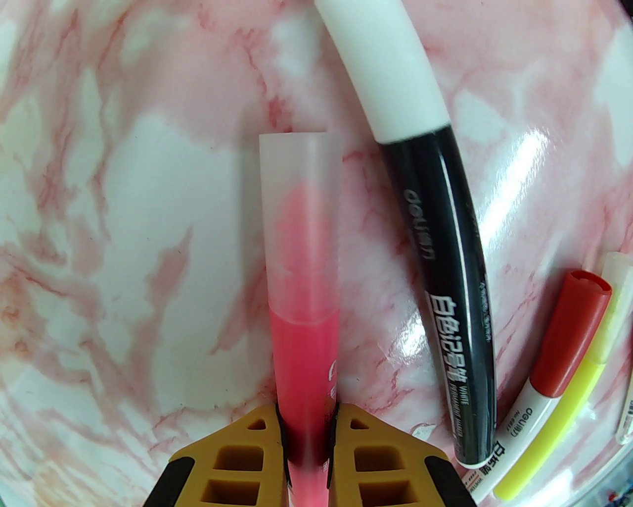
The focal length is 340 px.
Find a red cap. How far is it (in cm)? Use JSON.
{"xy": [585, 294], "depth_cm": 6.4}
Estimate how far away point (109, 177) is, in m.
0.067
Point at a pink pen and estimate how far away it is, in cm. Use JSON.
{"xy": [299, 164], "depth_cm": 5.6}
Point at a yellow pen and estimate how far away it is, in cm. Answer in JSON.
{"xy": [513, 481], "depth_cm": 10.3}
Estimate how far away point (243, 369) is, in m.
0.087
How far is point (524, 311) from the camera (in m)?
0.080
